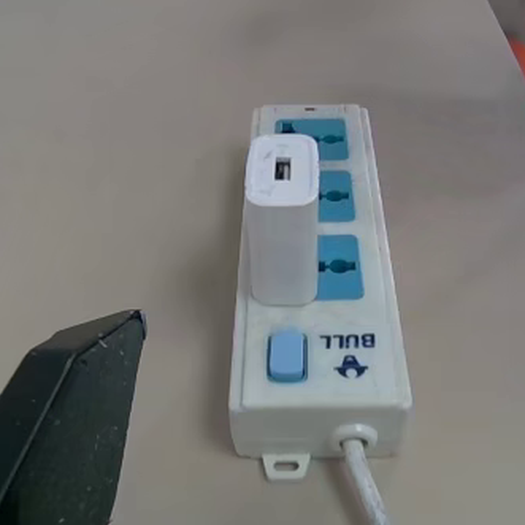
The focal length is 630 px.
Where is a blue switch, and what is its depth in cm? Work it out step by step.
Location: (284, 357)
Opposite edges: (267, 356), (306, 356)
Size in the image = 306 - 267 = 39 px
True size: about 1.3 cm
Depth = focal length * true size / size in the image = 630 * 1.3 / 39 = 21.0 cm
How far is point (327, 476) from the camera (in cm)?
21.1
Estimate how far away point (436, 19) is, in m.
0.446
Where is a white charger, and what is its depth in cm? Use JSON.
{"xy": [281, 216], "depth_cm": 19.0}
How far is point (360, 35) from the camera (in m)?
0.430
